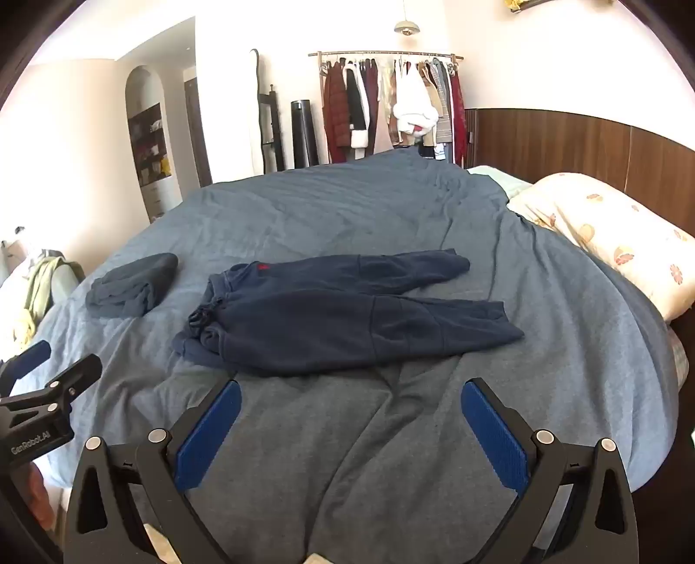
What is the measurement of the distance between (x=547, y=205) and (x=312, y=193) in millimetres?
938

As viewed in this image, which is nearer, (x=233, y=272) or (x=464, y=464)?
(x=464, y=464)

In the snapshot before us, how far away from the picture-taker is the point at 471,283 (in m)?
0.504

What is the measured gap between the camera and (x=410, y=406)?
0.873ft

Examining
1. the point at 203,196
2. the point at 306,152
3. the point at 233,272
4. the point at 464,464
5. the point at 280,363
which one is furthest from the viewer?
the point at 306,152

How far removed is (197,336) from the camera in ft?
1.145

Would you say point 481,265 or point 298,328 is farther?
point 481,265

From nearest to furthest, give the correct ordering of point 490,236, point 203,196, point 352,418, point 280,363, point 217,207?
point 352,418
point 280,363
point 490,236
point 217,207
point 203,196

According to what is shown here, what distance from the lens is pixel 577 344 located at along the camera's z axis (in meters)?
0.295

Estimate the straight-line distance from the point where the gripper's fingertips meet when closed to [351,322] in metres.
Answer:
0.246

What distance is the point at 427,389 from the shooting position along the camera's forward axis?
0.282 m

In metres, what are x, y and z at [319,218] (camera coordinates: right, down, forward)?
(-0.104, -0.260, 0.860)

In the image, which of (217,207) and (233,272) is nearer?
(233,272)

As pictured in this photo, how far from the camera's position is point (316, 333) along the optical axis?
371 mm

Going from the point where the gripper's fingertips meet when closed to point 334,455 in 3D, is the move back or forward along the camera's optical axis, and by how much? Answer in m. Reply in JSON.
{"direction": "forward", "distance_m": 0.094}

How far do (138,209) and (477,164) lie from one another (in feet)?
10.477

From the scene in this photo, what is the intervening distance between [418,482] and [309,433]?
11.8cm

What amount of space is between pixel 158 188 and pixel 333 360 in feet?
13.667

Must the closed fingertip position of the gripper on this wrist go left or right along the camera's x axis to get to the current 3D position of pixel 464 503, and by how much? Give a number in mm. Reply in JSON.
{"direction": "right", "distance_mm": 99}

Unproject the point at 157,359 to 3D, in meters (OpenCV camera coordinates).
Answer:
(-0.310, 0.099, 0.339)

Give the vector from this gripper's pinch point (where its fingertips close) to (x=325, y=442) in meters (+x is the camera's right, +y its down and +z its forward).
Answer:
(-0.026, 0.105, 0.105)

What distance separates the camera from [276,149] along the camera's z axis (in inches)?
72.76

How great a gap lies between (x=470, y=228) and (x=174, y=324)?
29.70 inches

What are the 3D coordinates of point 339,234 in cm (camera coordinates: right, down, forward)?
(-3.4, -18.1, 75.6)

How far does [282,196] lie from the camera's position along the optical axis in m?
1.139

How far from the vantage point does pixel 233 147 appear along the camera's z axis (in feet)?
6.011

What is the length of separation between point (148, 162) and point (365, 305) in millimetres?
4491
